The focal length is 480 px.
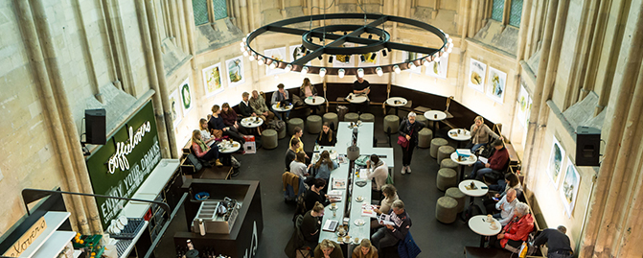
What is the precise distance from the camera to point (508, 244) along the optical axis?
27.0 ft

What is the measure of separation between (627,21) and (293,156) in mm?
6764

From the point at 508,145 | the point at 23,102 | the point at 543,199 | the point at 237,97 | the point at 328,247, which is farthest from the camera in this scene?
the point at 237,97

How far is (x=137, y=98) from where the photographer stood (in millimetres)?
9377

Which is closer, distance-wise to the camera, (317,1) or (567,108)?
(567,108)

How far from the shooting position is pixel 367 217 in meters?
8.82

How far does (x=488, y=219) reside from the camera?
8643 mm

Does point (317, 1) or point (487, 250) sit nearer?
point (487, 250)

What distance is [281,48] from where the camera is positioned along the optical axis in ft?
50.6

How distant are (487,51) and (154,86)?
27.6 ft

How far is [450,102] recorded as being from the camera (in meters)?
14.2

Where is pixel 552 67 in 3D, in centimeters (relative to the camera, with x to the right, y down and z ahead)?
(434, -115, 893)

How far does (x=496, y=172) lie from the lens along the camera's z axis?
1046 cm

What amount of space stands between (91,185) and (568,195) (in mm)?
7780

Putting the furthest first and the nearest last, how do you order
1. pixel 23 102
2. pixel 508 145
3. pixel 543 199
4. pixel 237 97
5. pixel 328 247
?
pixel 237 97 > pixel 508 145 > pixel 543 199 > pixel 328 247 > pixel 23 102

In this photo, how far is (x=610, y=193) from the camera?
21.0ft

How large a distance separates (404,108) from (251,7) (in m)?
5.66

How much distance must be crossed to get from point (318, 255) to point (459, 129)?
6.40m

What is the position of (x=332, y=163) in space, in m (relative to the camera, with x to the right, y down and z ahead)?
(0.25, 0.76, 10.47)

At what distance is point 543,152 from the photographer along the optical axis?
9353 mm

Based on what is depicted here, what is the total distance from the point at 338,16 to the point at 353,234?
5066 millimetres

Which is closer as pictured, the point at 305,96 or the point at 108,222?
the point at 108,222

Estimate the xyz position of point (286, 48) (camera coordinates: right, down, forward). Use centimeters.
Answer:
(-116, -262, 1554)
